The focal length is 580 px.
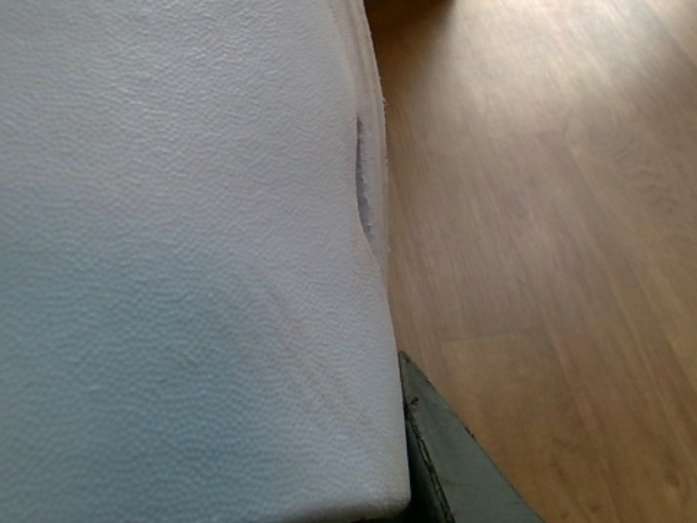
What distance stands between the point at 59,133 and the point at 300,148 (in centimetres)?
2.8

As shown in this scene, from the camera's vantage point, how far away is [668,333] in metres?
0.553

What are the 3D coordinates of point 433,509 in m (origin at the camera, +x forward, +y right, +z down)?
(0.067, 0.010, 0.029)

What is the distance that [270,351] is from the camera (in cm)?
6.3

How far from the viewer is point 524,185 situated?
2.164 ft

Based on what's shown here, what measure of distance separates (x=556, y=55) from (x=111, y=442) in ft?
2.775

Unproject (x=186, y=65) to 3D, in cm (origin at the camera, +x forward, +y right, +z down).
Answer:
(6.6, -1.9, -2.3)

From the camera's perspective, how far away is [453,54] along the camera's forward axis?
792 mm

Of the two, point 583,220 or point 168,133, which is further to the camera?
point 583,220

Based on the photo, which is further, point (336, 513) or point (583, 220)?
point (583, 220)

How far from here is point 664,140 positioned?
693 millimetres

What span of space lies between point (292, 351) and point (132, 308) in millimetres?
18

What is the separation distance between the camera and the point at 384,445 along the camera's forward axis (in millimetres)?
70

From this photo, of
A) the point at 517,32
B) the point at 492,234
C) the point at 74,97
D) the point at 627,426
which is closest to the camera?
the point at 74,97

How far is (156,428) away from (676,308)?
0.611 m

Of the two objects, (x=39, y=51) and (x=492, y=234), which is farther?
(x=492, y=234)

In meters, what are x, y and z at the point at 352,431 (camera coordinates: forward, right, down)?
(0.067, 0.000, 0.020)

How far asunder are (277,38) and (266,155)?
0.017 meters

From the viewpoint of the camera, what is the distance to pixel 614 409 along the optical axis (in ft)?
1.684

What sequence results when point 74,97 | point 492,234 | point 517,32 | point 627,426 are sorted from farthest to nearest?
point 517,32 > point 492,234 > point 627,426 > point 74,97

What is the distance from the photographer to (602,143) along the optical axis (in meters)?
0.693

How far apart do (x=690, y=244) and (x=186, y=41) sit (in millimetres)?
660

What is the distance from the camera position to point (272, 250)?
66 mm
